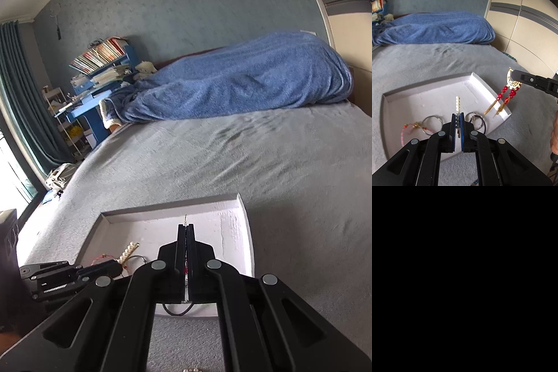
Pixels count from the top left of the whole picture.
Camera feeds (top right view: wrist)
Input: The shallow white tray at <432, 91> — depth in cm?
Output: 24.2 centimeters
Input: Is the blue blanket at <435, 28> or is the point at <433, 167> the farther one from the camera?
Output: the blue blanket at <435, 28>
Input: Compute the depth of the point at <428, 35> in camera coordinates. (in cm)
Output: 60.5 centimeters
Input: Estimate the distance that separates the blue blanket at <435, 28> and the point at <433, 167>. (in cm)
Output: 87.8 centimeters
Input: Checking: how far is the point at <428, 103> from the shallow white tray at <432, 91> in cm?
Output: 4.4 centimeters
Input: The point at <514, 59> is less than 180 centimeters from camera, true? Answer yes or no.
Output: yes
